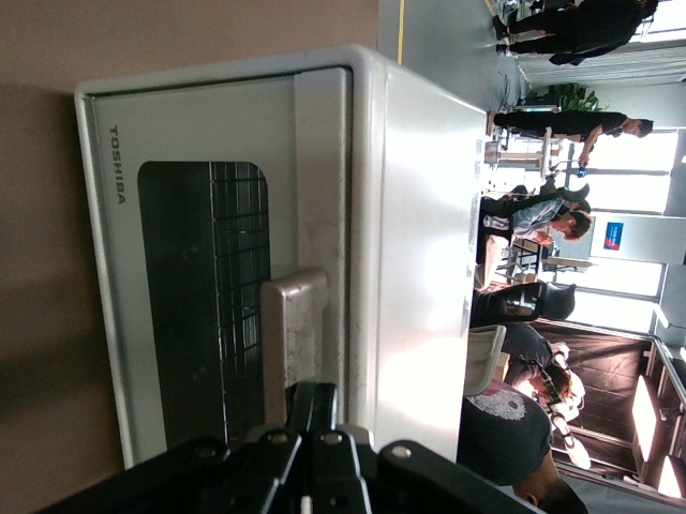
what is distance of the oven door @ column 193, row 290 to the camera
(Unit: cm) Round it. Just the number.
22
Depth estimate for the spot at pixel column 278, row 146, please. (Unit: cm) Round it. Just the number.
17
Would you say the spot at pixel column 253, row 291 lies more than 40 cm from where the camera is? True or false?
False.
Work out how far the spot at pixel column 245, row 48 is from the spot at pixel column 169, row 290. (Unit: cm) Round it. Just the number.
25
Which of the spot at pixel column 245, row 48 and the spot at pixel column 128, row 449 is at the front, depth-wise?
spot at pixel column 128, row 449
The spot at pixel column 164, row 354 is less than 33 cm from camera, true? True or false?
True.
